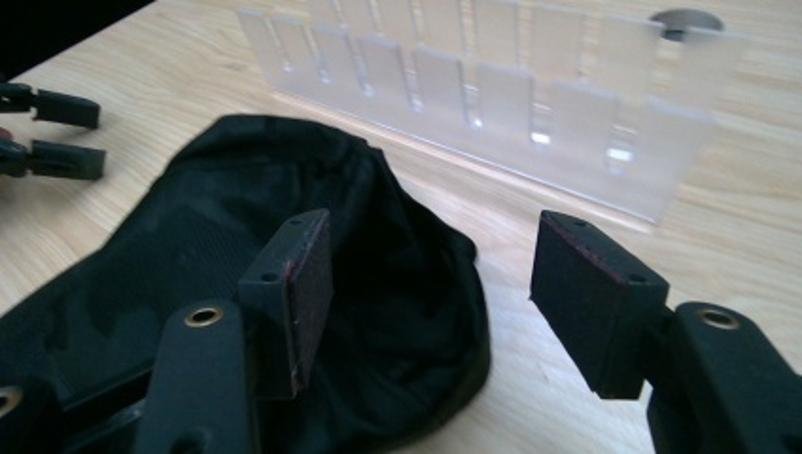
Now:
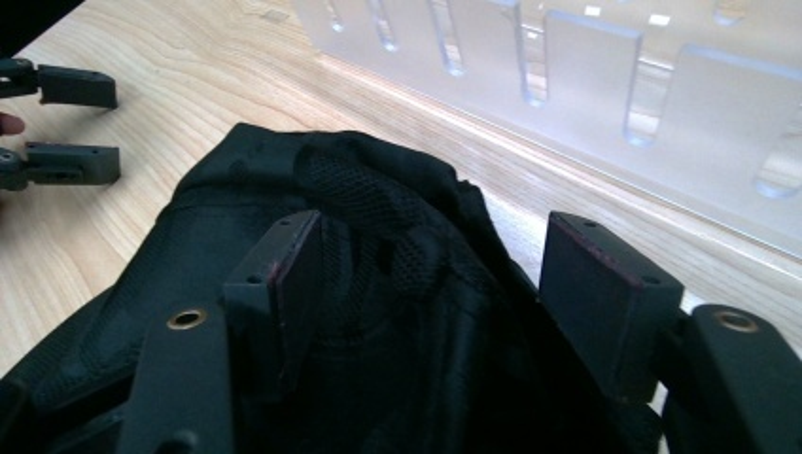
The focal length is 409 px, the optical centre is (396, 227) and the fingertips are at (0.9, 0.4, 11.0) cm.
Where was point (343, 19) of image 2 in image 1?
[293, 64]
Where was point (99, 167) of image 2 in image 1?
[88, 164]
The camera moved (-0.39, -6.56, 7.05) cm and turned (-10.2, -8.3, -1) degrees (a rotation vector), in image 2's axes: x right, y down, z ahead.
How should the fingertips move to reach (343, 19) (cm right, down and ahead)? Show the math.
Match in image 1: (293, 64)
Lens distortion: small
Without the rotation = (293, 64) rotated by (10.2, 8.3, 1) degrees = (351, -24)
Shift in y = -24 - 19 = -43 px
Pixels from centre = -24 - 227 = -251 px
Depth = (focal length * move down - pixels from centre * move ahead) / shift = (409 * (-6.56) - (-251) * 7.05) / (-43) = (-2683.04 - (-1769.55)) / (-43) = -913.49 / (-43) = 21.2 cm
Right of the camera = (x - centre x) * depth / focal length = (343 - 396) * 21.2 / 409 = -2.7 cm
Down from the camera = (y - centre y) * depth / focal length = (19 - 227) * 21.2 / 409 = -10.8 cm
Offset = (right, down, depth) - fingertips = (-2.7, -10.8, 21.2) - (0.9, 0.4, 11.0) = (-3.6, -11.2, 10.2) cm
Between the fingers? no
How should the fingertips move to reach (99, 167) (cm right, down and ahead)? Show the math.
Match in image 1: (88, 164)
Lens distortion: small
Without the rotation = (88, 164) rotated by (10.2, 8.3, 1) degrees = (163, 91)
Shift in y = 91 - 167 = -76 px
Pixels from centre = 91 - 227 = -136 px
Depth = (focal length * move down - pixels from centre * move ahead) / shift = (409 * (-6.56) - (-136) * 7.05) / (-76) = (-2683.04 - (-958.8)) / (-76) = -1724.24 / (-76) = 22.7 cm
Right of the camera ≈ -16.7 cm
Down from the camera ≈ -3.4 cm
Offset = (right, down, depth) - fingertips = (-16.7, -3.4, 22.7) - (0.9, 0.4, 11.0) = (-17.6, -3.8, 11.7) cm
Between the fingers? no
